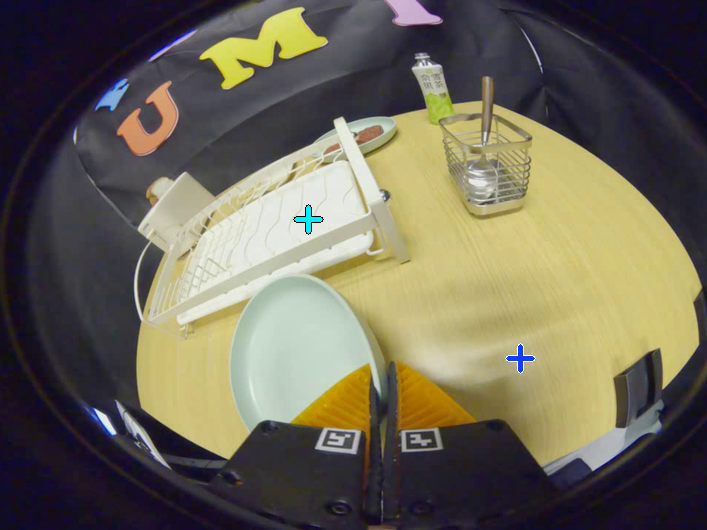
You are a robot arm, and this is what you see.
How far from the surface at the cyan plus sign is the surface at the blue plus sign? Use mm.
317
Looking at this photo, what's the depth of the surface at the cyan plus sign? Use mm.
332
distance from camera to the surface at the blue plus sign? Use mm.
135
